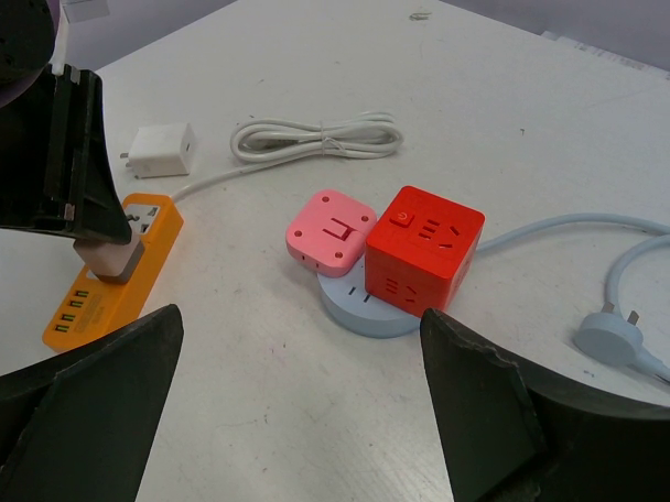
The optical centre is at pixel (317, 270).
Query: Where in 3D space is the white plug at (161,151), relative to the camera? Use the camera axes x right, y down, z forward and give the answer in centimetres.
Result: (-15.9, -12.2, 43.8)
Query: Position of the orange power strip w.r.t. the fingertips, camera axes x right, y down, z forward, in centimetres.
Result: (-16.8, 1.3, 18.7)
